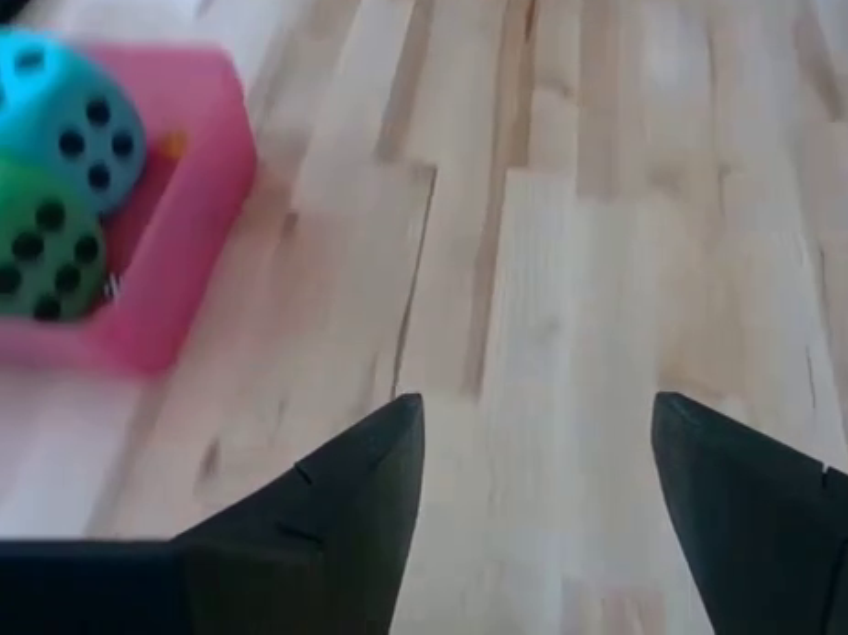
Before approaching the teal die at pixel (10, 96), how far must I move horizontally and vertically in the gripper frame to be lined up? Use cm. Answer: left: 25.4 cm, up: 5.7 cm
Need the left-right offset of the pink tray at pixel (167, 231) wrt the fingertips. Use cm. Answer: left: 16.7 cm
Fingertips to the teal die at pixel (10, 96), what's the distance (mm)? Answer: 341 mm
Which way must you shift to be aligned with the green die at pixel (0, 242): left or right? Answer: left
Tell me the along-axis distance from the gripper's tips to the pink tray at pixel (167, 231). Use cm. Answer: 18.6 cm
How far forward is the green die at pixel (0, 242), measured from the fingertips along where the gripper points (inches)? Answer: 6.5 in
